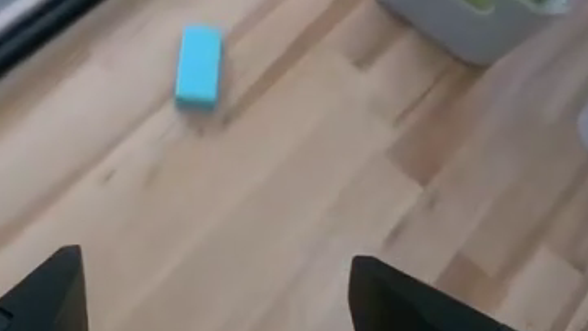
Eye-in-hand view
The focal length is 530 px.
Operator: Point (134,216) is how far from point (443,186)?
[A] 11.4 cm
[B] 22.3 cm
Robot: B
Operator: Point (557,36) and point (562,101): distance?
[A] 28.2 cm
[B] 13.4 cm
[C] 6.4 cm
[D] 59.2 cm
Robot: C
Operator: Give me the range from the camera to point (522,250).
[A] 16.2 cm
[B] 40.0 cm
[C] 25.5 cm
Robot: B
Operator: What's nearer the camera in this picture, point (513,163) or point (134,216)?
[A] point (134,216)
[B] point (513,163)
Robot: A
